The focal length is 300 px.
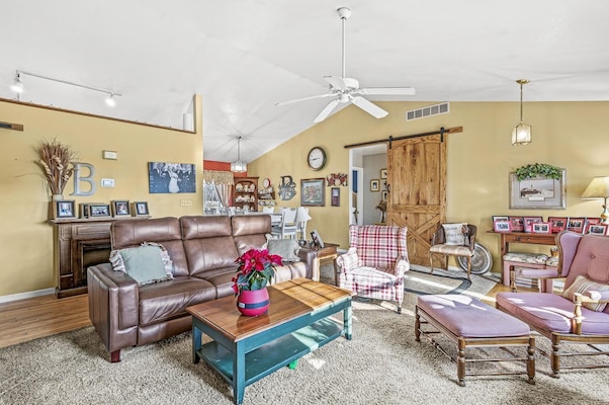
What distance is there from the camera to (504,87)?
3.93 metres

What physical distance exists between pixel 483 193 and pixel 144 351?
5185mm

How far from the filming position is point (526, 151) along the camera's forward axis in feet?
15.1

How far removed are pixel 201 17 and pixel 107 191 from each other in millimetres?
2896

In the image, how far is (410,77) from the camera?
159 inches

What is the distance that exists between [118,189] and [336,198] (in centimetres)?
443

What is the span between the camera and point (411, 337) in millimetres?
2703

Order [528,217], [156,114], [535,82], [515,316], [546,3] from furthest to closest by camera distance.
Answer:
[156,114], [528,217], [535,82], [515,316], [546,3]

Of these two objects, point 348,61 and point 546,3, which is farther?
point 348,61

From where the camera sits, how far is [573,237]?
2835mm

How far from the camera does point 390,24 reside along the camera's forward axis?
2712 millimetres

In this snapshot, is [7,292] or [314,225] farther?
[314,225]

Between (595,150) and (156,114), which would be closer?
(595,150)

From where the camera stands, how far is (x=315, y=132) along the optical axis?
7.52 m

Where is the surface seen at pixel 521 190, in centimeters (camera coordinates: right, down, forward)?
(335, -18, 464)

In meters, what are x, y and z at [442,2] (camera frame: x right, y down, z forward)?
(1.04, -1.51, 2.27)

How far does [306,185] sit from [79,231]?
194 inches

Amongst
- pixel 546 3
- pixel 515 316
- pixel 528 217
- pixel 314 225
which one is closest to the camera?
pixel 546 3

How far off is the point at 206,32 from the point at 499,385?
14.0ft

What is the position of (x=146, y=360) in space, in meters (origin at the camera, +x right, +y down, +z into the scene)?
(-1.23, 1.23, 2.31)

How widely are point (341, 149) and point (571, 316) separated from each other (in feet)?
17.6

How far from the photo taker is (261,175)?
29.5 feet

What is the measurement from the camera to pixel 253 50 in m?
3.81
